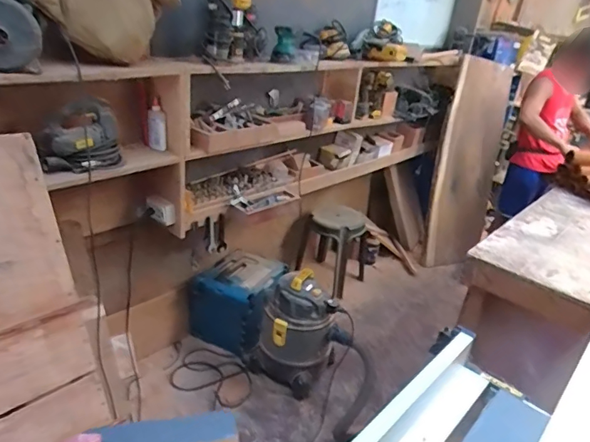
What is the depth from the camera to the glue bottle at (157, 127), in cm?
147.7
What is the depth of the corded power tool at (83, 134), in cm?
127.4
